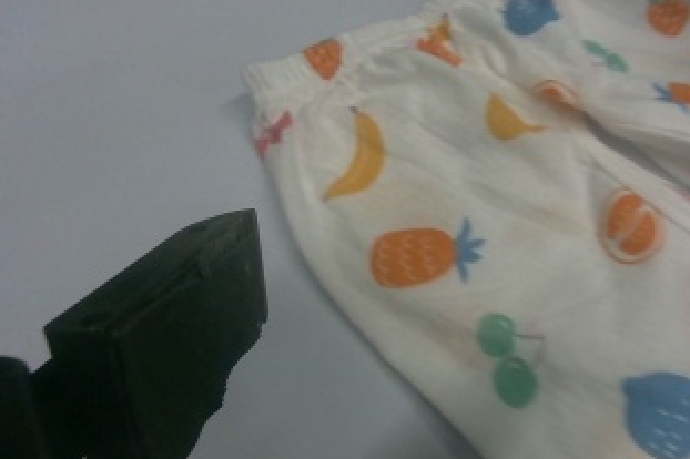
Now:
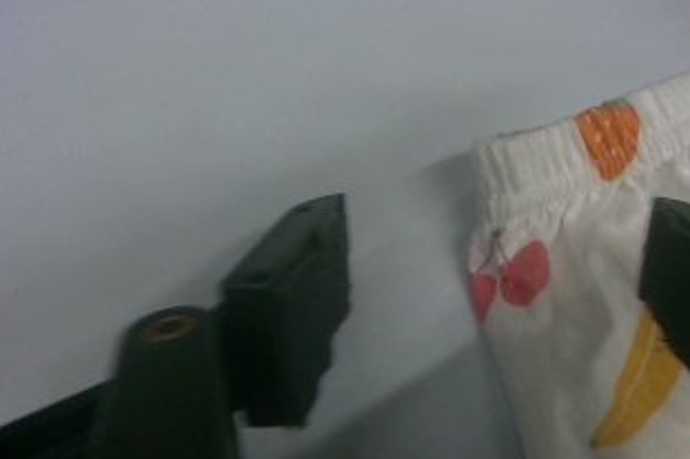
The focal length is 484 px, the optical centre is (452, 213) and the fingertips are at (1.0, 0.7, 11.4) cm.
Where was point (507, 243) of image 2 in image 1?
[271, 117]
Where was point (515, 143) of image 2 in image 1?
[264, 65]
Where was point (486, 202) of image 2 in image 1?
[253, 97]
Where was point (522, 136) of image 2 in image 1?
[268, 61]
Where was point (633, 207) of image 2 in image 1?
[345, 91]
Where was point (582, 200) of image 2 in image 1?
[313, 91]
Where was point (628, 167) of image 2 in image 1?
[338, 71]
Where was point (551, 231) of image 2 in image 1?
[296, 108]
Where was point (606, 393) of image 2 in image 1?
[333, 176]
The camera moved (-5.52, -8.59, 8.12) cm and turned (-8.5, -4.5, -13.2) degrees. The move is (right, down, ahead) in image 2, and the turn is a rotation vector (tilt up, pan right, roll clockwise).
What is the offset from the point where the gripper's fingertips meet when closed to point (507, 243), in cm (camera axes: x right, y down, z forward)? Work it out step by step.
Same point in image 1: (271, 117)
Lens distortion: small
Corrected for the turn = (271, 117) rotated by (8.5, 4.5, 13.2) degrees = (341, 7)
Parallax in y = 7 - 243 = -236 px
Pixels from centre = 7 - 213 = -206 px
Depth = (focal length * move down - pixels from centre * move ahead) / parallax = (484 * (-8.59) - (-206) * 8.12) / (-236) = (-4157.56 - (-1672.72)) / (-236) = -2484.84 / (-236) = 10.5 cm
Right of the camera = (x - centre x) * depth / focal length = (507 - 452) * 10.5 / 484 = 1.2 cm
Down from the camera = (y - centre y) * depth / focal length = (243 - 213) * 10.5 / 484 = 0.7 cm
From the fingertips = (right, down, depth) - fingertips = (1.2, 0.7, 10.5) - (1.0, 0.7, 11.4) = (0.2, 0.0, -0.9) cm
If I closed now, would that point be between the fingertips? yes
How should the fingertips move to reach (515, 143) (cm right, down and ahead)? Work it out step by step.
Same point in image 1: (264, 65)
Lens distortion: small
Corrected for the turn = (264, 65) rotated by (8.5, 4.5, 13.2) degrees = (344, -50)
Parallax in y = -50 - 143 = -193 px
Pixels from centre = -50 - 213 = -263 px
Depth = (focal length * move down - pixels from centre * move ahead) / parallax = (484 * (-8.59) - (-263) * 8.12) / (-193) = (-4157.56 - (-2135.56)) / (-193) = -2022 / (-193) = 10.5 cm
Right of the camera = (x - centre x) * depth / focal length = (515 - 452) * 10.5 / 484 = 1.4 cm
Down from the camera = (y - centre y) * depth / focal length = (143 - 213) * 10.5 / 484 = -1.5 cm
From the fingertips = (right, down, depth) - fingertips = (1.4, -1.5, 10.5) - (1.0, 0.7, 11.4) = (0.4, -2.2, -0.9) cm
If I closed now, would that point be between the fingertips? no
